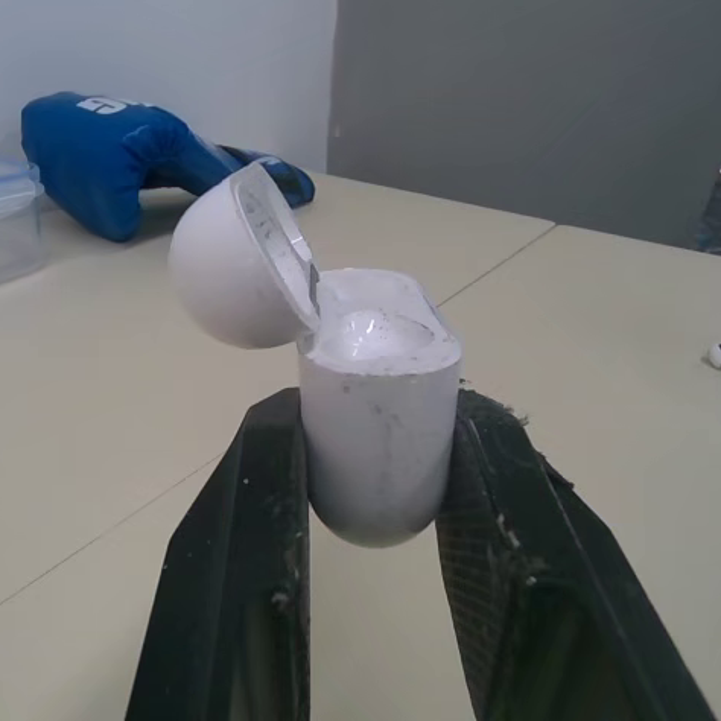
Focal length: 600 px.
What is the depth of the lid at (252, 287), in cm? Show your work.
Real size ≈ 2.0 cm
Edges: (205, 194), (281, 345)
Size in pixels = sqrt((281 - 205)^2 + (345 - 194)^2) = 169 px
Distance = focal length * real size / size in pixels = 600 * 2.0 / 169 = 7.1 cm
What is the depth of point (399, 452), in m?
0.072
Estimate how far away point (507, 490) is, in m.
0.066
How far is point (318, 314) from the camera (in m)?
0.078
